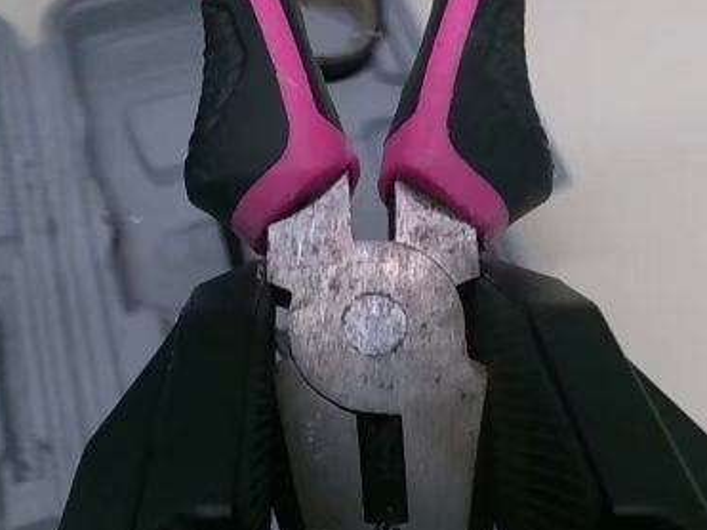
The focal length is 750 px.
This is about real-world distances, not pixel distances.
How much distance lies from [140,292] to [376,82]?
10.2 cm

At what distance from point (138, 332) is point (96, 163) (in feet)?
0.196

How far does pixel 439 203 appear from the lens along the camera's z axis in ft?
0.287

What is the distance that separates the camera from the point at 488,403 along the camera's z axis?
8.1cm

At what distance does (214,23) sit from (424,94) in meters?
0.028

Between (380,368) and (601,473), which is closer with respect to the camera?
(601,473)

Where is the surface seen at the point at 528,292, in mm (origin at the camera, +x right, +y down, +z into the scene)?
(18, 3, 77)

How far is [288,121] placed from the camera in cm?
8.7

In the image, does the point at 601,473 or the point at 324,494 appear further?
the point at 324,494

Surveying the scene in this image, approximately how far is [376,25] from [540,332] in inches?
7.73

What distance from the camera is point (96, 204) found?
0.212 metres

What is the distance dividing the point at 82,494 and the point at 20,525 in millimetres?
150

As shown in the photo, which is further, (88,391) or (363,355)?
(88,391)

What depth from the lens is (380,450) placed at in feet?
0.264

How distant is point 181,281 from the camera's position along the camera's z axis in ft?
0.722

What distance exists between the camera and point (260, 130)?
0.285ft

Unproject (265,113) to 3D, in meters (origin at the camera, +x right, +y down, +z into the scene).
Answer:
(-0.010, -0.018, 0.087)

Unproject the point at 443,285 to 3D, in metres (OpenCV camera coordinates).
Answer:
(0.010, 0.002, 0.083)

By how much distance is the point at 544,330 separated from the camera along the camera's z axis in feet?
0.231

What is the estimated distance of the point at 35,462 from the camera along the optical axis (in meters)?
0.193

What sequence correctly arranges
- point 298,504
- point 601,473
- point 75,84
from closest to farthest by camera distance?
1. point 601,473
2. point 298,504
3. point 75,84

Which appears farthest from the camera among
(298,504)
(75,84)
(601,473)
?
(75,84)
